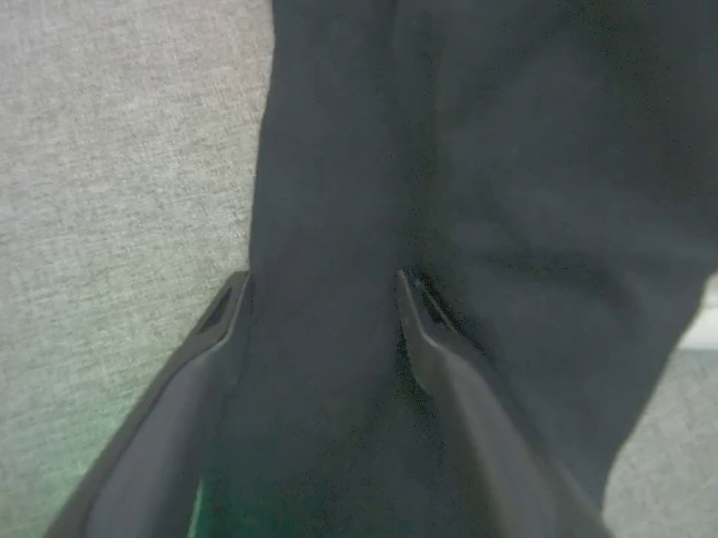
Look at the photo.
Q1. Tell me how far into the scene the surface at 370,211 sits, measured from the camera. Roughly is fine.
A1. roughly 107 millimeters

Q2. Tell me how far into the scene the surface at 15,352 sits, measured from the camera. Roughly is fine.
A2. roughly 79 millimeters

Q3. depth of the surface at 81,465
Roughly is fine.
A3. roughly 80 millimeters

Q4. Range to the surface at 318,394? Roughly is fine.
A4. roughly 98 millimeters

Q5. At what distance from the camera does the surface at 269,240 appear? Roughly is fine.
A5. roughly 99 millimeters

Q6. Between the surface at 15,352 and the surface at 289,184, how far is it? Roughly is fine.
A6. roughly 82 millimeters

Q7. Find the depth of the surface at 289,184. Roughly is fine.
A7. roughly 102 millimeters

